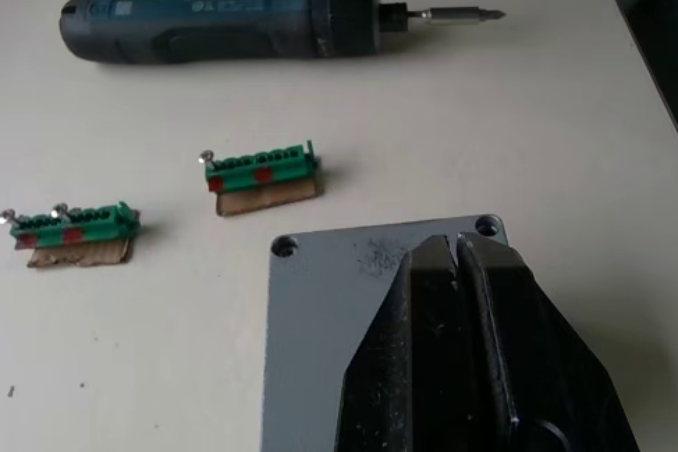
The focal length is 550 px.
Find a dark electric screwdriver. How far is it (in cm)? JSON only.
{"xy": [155, 27], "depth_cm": 28.0}
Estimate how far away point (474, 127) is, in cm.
26.8
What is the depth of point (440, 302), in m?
0.070
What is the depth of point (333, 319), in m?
0.152
